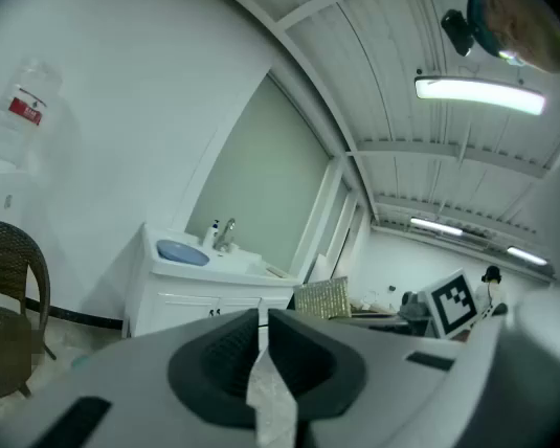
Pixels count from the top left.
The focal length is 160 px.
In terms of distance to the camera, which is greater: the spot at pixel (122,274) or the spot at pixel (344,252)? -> the spot at pixel (344,252)
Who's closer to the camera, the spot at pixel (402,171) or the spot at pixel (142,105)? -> the spot at pixel (142,105)
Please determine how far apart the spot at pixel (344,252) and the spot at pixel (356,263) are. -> around 0.74 meters
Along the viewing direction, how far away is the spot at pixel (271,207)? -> around 1.67 meters
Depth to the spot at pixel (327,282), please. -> around 0.23 meters
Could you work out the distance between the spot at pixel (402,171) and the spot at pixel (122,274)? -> around 3.80 meters
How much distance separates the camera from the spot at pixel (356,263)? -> around 3.98 meters
